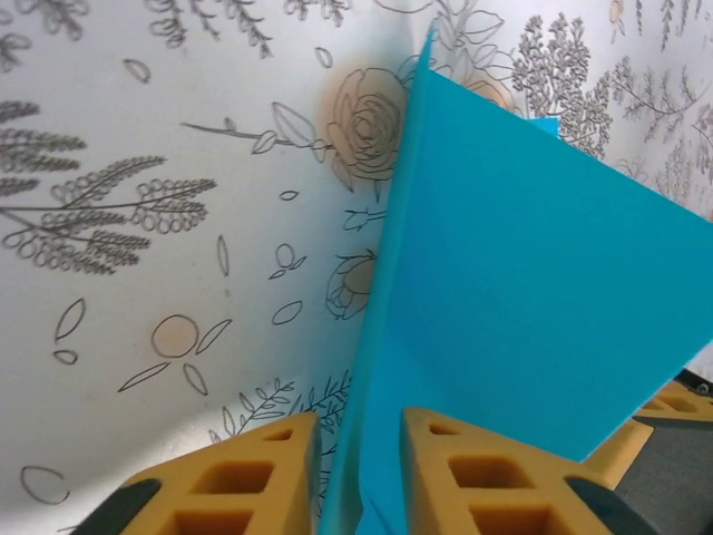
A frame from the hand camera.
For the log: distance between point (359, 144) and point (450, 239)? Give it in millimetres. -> 31 mm.
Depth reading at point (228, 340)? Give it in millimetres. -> 95 mm.
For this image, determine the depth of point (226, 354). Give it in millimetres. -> 96 mm.
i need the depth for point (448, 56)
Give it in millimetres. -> 115 mm.
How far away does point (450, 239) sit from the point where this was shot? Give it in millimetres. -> 100 mm.
